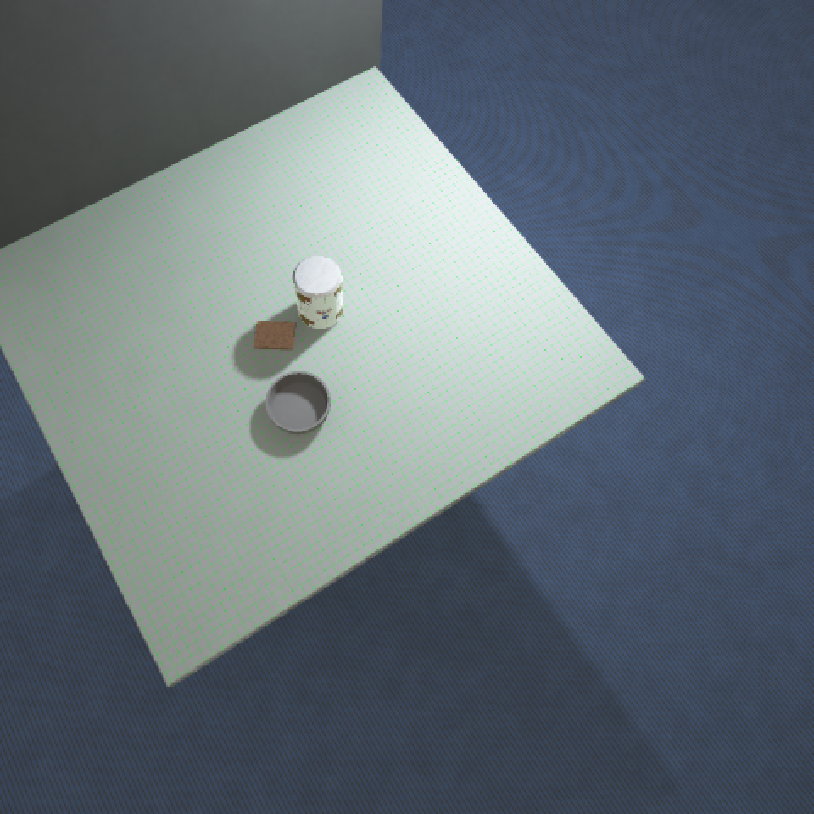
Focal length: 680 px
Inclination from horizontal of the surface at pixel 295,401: 0 degrees
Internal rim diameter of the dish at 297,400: 0.092 m
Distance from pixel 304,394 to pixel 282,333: 0.113 m
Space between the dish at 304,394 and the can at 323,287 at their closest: 0.089 m
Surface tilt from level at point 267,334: 0 degrees
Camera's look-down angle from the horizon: 68 degrees
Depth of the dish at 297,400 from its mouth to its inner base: 0.026 m
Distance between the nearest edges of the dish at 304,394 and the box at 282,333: 0.052 m
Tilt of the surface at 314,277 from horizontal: 0 degrees
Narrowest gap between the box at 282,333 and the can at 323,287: 0.011 m
